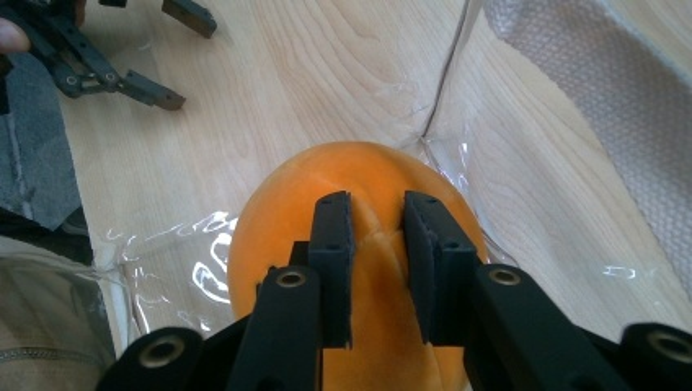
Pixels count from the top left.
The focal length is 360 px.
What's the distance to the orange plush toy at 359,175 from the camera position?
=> 4.8 in from the camera.
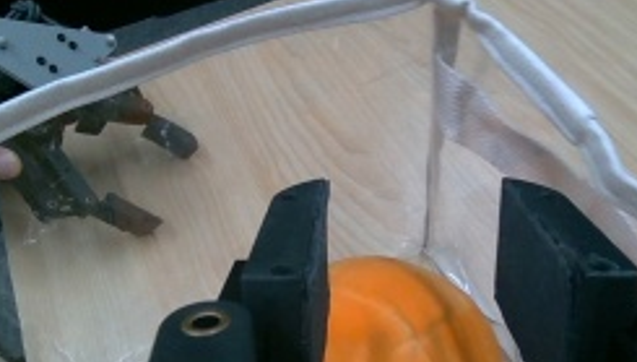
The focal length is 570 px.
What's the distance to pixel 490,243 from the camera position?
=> 14.3 in from the camera.
